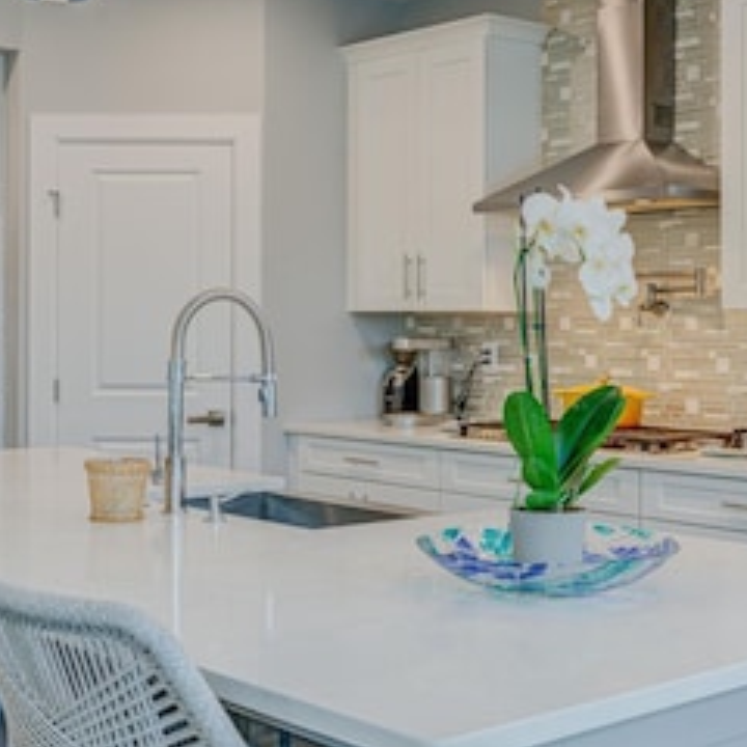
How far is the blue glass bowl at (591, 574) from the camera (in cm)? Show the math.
Opposite edges: (421, 551), (677, 546)
Actual span ≈ 36.5 cm
Span in pixels = √((677 − 421)² + (551 − 546)²) = 256 px
Focal length ≈ 1380 px
Distance = focal length × actual span ÷ span in pixels = 1380 × 36.5 ÷ 256 = 196.8 cm
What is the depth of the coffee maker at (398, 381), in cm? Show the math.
Opposite edges: (400, 339), (400, 414)
Actual span ≈ 31.8 cm
Span in pixels = 414 − 339 = 75 px
Distance = focal length × actual span ÷ span in pixels = 1380 × 31.8 ÷ 75 = 585.1 cm
